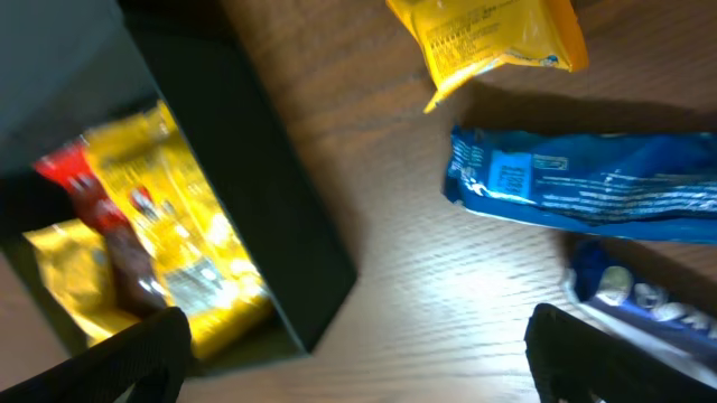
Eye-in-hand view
Out of reach or not: with a 0.3 meters straight-line reach from the fingertips, is the yellow packet at (476, 35) out of reach?
=> no
Would a leftward move of the gripper carry it toward the blue packet at (611, 185)?
=> no
If the robot moves its gripper to the right, does the gripper move toward the dark box at (101, 56)?
=> no
Picture-wise, does getting the blue packet at (611, 185) to the yellow packet at (476, 35) require moving it down or up?
=> up
Hey, in this wrist-cam shot, is the blue packet at (611, 185) down or up from the dark box at (101, 56)?
=> down
